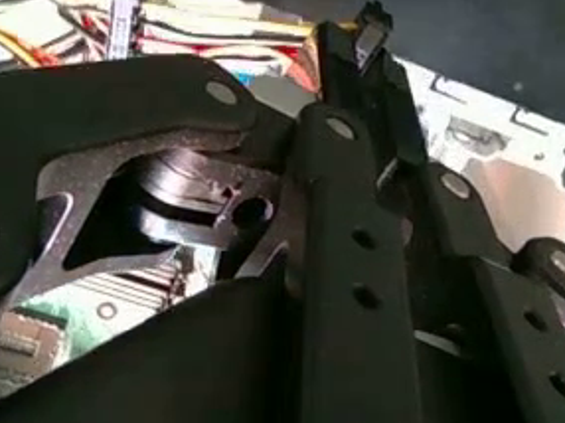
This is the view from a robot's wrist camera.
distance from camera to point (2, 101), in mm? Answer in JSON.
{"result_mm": 88}

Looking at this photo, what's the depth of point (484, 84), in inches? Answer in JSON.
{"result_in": 6.9}

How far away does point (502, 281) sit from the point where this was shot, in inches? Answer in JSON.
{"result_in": 3.9}

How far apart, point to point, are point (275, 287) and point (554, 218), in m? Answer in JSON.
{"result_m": 0.181}

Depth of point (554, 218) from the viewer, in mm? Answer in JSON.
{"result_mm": 249}

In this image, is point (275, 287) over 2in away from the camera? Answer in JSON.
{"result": true}

